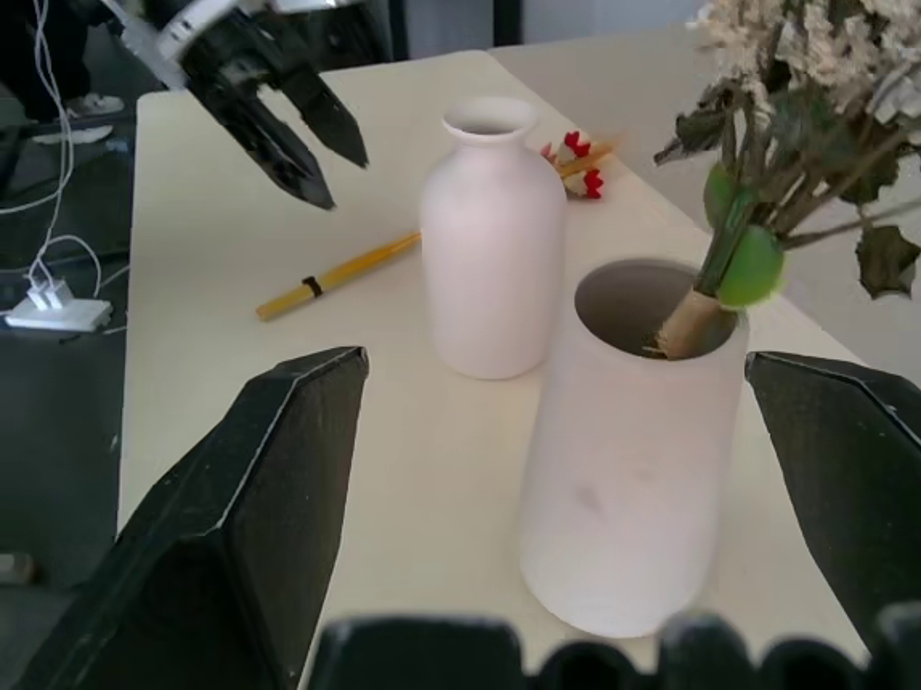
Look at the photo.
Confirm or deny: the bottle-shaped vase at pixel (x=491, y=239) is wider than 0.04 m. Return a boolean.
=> true
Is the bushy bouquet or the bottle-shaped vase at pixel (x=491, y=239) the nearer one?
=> the bushy bouquet
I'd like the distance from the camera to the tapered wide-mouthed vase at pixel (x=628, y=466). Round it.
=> 0.20 m
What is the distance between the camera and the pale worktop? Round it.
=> 0.47 m
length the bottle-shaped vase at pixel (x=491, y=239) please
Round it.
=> 0.15 m
